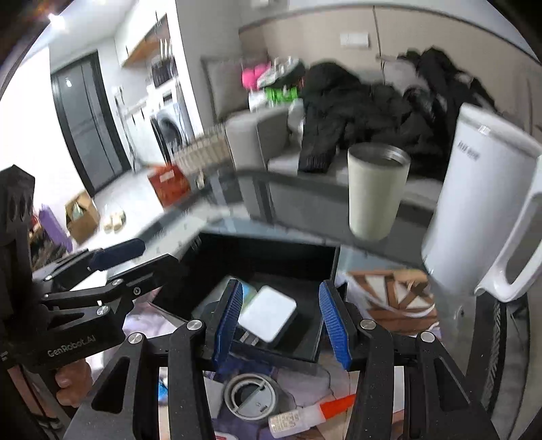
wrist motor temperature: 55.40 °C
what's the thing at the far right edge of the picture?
it's a large white pitcher with a handle.
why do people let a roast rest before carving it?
resting lets the juices settle back into the meat so fewer run out when it's cut.
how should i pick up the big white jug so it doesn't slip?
by its handle, keeping it upright
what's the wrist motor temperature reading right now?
the wrist motor is at 55.40 °C.
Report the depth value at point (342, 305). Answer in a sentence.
Point (342, 305) sits 3.5 inches from the camera.
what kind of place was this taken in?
it looks like a room in a home, with a cluttered glass table in front of a sofa.
